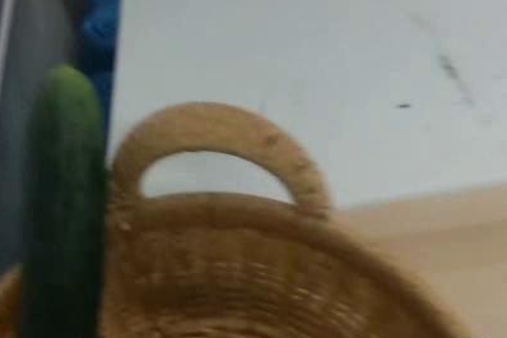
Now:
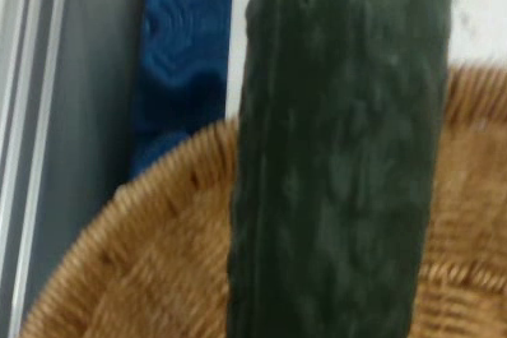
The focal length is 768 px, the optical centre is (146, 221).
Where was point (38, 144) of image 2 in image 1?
out of view
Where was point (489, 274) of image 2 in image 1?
[264, 326]
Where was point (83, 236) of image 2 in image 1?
out of view
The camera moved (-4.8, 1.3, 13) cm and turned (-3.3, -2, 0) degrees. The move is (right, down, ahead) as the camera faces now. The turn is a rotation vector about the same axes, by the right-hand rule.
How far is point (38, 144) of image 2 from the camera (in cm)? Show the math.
Same point in image 1: out of view, so can't triangulate
Depth ≈ 50.0 cm
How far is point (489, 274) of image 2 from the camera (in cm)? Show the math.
Same point in image 1: (264, 326)
Lens distortion: small
With the camera's turn undone = (264, 326) rotated by (3.3, 2, 0) degrees = (291, 282)
Parallax in x = 291 - 489 = -198 px
Pixels from centre = 291 - 146 = 145 px
Depth = (focal length × move right - pixels from centre × move ahead) / parallax = (768 × (-4.8) - 145 × 13) / (-198) = (-3686.4 - 1885) / (-198) = -5571.4 / (-198) = 28.1 cm
